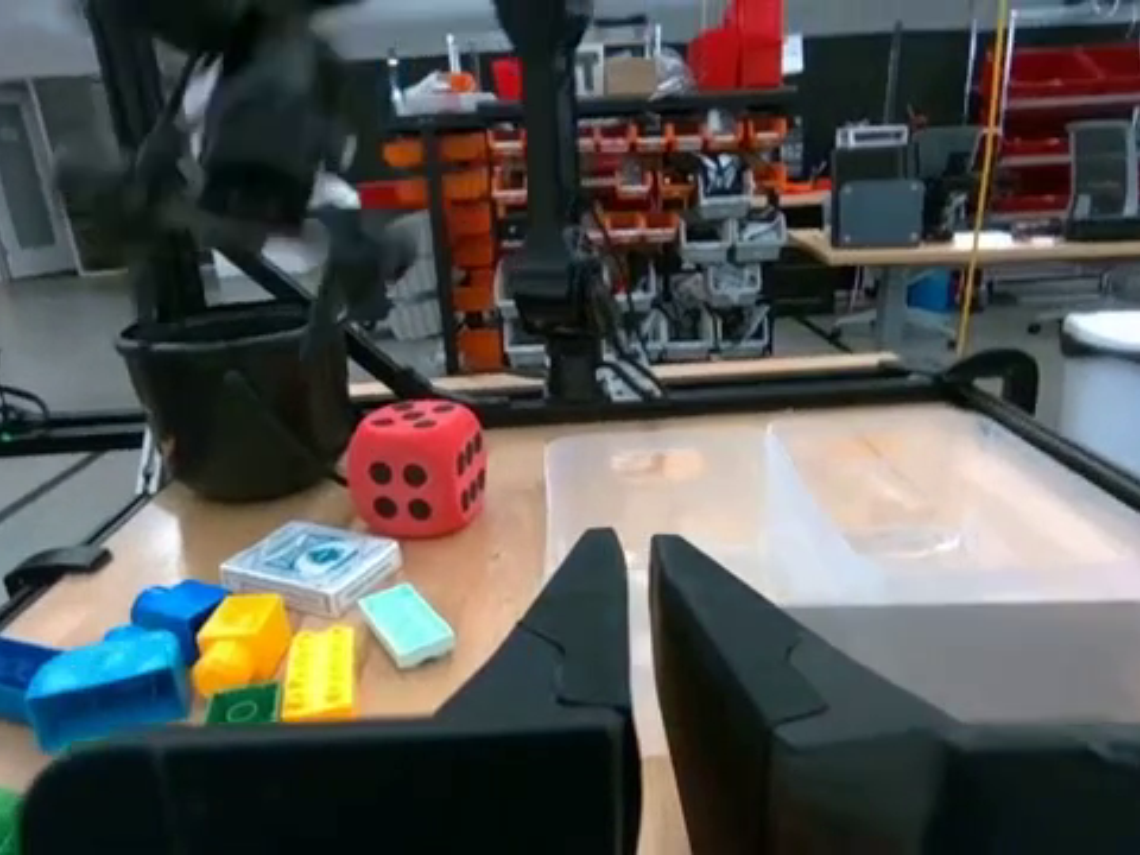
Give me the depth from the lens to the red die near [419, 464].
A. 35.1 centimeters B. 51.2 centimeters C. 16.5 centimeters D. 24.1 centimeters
B.
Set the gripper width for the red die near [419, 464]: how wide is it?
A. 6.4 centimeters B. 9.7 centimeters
B.
